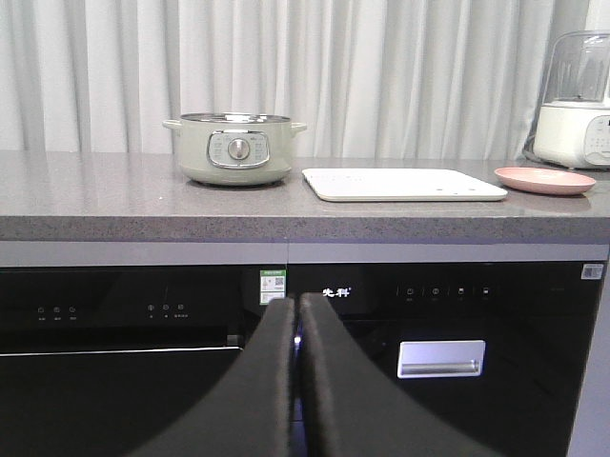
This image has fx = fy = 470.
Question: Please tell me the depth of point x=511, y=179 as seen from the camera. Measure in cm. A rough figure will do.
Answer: Roughly 98 cm.

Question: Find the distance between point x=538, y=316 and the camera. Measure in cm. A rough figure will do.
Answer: About 87 cm from the camera.

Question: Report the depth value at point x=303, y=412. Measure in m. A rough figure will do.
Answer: That's 0.11 m.

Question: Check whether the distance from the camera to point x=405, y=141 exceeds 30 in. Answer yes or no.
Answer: yes

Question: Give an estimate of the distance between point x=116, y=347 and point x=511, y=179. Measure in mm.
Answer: 826 mm or so.

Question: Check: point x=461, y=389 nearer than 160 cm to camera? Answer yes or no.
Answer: yes

